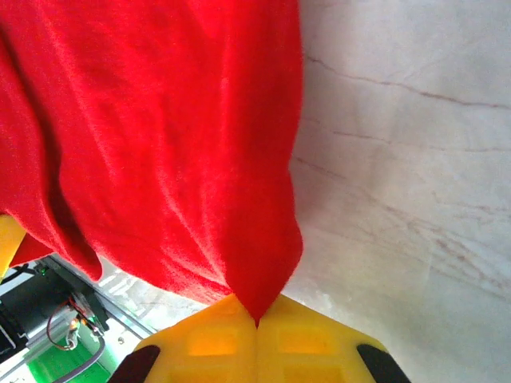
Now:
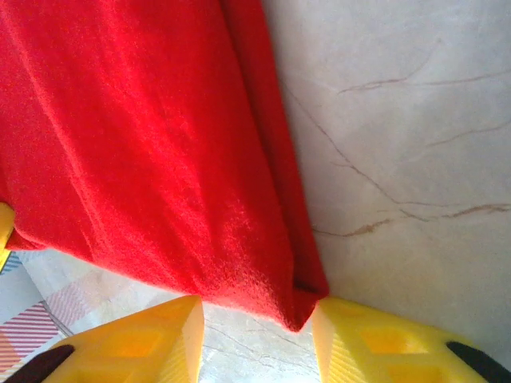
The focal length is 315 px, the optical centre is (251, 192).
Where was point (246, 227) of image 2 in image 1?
moved
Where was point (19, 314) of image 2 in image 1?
out of view
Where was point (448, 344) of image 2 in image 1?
on the gripper
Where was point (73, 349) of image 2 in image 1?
on the gripper
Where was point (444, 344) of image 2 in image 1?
on the gripper
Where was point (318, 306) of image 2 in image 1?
on the gripper
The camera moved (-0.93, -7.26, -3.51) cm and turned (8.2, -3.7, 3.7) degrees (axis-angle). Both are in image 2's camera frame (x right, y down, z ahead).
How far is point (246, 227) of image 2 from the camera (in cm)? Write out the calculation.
In image 1: it moved, so can't triangulate
Estimated depth ≈ 8.2 cm
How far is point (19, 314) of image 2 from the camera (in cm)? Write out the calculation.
In image 1: out of view, so can't triangulate
Estimated depth ≈ 62.5 cm
